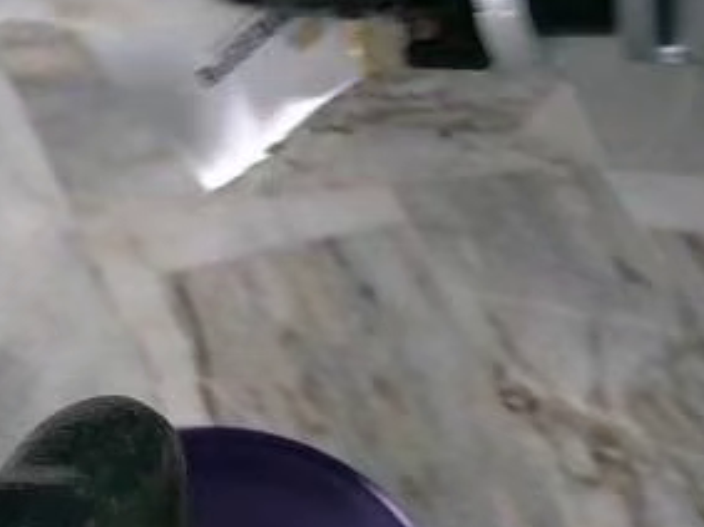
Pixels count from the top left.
- Please report the distance between the lens and the spot at 8,152. Measure in inches. Format: JSON
- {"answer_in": 44.5}
- Which one is closer to the lens, the spot at 232,78 or the spot at 555,416, in this image? Format: JSON
- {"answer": "spot at 232,78"}
- Checking: how far is the spot at 697,436 from my camera right now, in inches? Format: JSON
- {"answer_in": 42.2}
- What is the depth value of the spot at 444,513, in inches? Format: JSON
- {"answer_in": 37.4}
